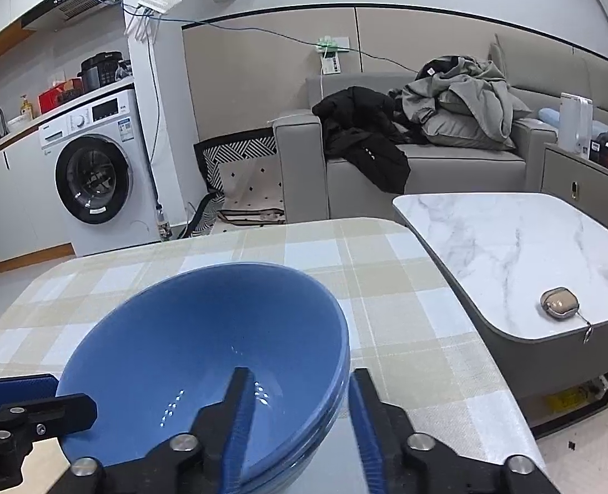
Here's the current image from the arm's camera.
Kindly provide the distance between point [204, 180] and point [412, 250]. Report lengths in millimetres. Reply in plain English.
The segment joining point [204, 180] and point [412, 250] has a length of 2023 mm.
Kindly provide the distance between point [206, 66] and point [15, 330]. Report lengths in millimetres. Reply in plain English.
The segment joining point [206, 66] and point [15, 330] has a length of 2092 mm.
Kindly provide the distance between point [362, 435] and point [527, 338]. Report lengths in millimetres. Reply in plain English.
The segment joining point [362, 435] and point [527, 338] has a length of 448 mm.
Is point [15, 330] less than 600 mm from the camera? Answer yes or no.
Yes.
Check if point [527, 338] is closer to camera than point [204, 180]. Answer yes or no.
Yes.
